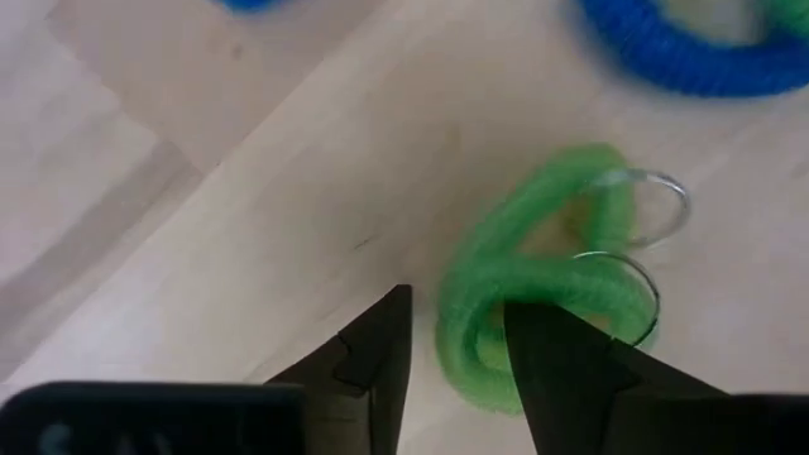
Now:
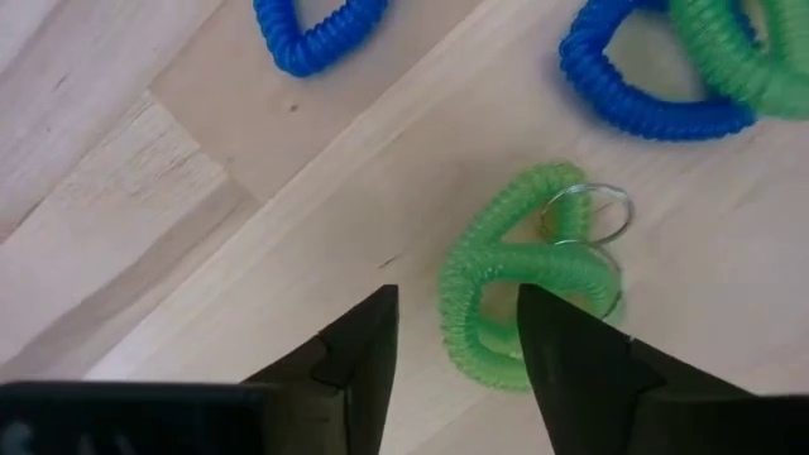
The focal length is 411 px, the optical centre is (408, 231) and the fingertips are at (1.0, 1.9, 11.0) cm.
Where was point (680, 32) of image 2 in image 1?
out of view
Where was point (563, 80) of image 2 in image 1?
[581, 15]
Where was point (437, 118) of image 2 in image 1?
[421, 67]
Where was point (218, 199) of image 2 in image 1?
[152, 164]
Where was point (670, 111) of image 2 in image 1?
[721, 57]
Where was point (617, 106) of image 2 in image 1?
[652, 51]
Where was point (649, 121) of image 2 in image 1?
[691, 72]
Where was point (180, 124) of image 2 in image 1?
[91, 70]
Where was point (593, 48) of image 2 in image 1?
out of view
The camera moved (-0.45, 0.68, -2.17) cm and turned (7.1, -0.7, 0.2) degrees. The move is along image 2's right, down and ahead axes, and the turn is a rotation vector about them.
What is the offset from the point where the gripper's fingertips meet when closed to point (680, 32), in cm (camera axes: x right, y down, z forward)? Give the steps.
Match in image 1: out of view, so can't triangulate
Estimated depth ≈ 9.9 cm
Right of the camera ≈ 6.7 cm
Down from the camera ≈ -4.9 cm
Offset = (right, down, depth) - fingertips = (6.7, -4.9, 9.9) - (1.0, 1.9, 11.0) = (5.7, -6.8, -1.1) cm
Between the fingers? no
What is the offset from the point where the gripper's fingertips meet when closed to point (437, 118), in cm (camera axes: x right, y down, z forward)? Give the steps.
Match in image 1: (421, 67)
Lens distortion: small
Without the rotation = (421, 67) rotated by (-7.1, 0.7, -0.2) degrees = (425, 123)
Shift in x = 425 - 437 = -12 px
Pixels from centre = 425 - 408 = 17 px
Depth = (focal length × move right - pixels from centre × move ahead) / shift = (411 × (-0.45) - 17 × (-2.17)) / (-12) = (-184.95 - (-36.89)) / (-12) = -148.06 / (-12) = 12.3 cm
Right of the camera = (x - centre x) × depth / focal length = (437 - 408) × 12.3 / 411 = 0.9 cm
Down from the camera = (y - centre y) × depth / focal length = (118 - 231) × 12.3 / 411 = -3.4 cm
Offset = (right, down, depth) - fingertips = (0.9, -3.4, 12.3) - (1.0, 1.9, 11.0) = (-0.1, -5.3, 1.3) cm
Between the fingers? no
